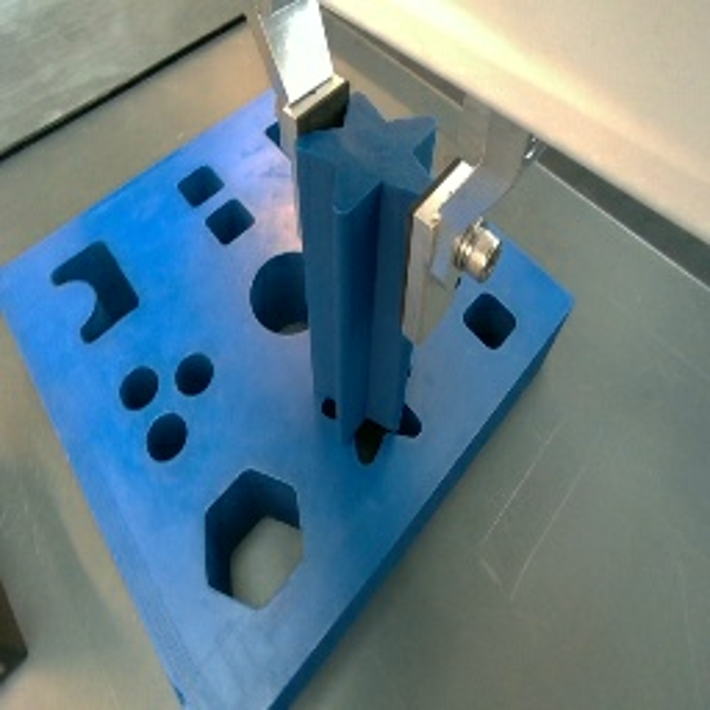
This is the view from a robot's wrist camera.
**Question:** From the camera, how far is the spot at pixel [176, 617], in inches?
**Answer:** 7 inches.

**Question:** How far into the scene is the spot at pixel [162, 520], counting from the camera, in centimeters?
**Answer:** 18 centimeters.

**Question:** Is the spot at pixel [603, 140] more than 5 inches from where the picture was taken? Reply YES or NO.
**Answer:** NO.

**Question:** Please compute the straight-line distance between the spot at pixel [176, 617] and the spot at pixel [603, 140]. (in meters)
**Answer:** 0.18 meters.

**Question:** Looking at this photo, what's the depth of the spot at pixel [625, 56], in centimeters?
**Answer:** 6 centimeters.

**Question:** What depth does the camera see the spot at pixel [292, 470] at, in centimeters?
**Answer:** 19 centimeters.

